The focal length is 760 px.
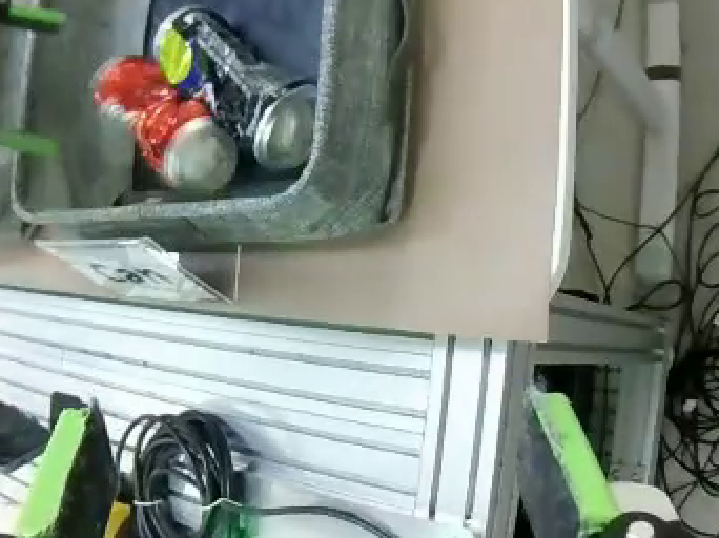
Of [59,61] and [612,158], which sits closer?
[59,61]

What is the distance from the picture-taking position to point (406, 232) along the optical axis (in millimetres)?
422

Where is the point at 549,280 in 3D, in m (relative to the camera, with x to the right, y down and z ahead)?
(0.095, 0.006, 0.375)

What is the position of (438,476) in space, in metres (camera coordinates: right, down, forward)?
(0.058, 0.150, 0.542)

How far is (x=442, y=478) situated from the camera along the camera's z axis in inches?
21.24

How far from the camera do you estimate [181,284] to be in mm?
456

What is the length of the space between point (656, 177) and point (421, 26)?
0.863m

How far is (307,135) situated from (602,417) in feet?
2.697

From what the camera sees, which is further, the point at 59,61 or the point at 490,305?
the point at 59,61

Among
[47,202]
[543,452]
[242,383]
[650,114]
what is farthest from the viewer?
[650,114]

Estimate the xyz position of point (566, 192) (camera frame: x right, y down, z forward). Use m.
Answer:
(0.106, -0.038, 0.379)

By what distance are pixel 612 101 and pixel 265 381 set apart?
33.04 inches

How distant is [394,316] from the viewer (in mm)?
420

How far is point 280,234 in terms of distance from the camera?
16.55 inches

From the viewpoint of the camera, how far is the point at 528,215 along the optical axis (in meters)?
0.384

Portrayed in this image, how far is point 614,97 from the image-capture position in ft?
3.952

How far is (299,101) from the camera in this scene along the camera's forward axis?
422 millimetres

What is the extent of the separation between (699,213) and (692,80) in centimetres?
22.3

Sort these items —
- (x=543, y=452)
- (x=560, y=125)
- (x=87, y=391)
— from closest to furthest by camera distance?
(x=543, y=452) < (x=560, y=125) < (x=87, y=391)

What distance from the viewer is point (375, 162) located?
1.287 feet

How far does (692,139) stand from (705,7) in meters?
0.234

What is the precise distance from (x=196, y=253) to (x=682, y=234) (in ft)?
3.003

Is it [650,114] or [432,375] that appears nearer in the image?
[432,375]
